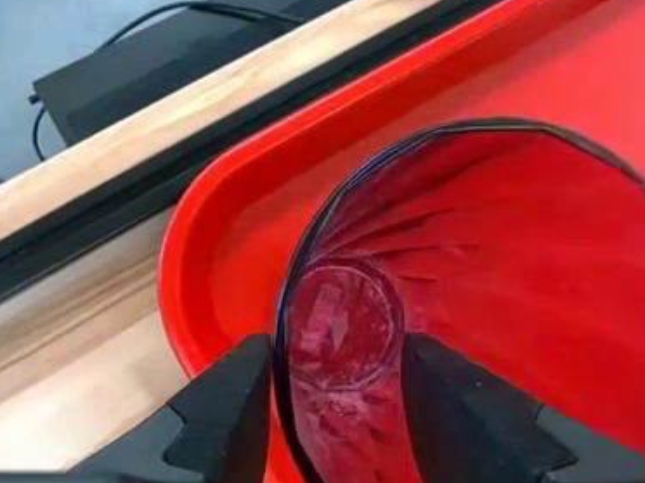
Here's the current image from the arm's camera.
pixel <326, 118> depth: 25.1 cm
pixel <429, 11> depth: 27.6 cm
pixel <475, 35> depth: 27.2 cm
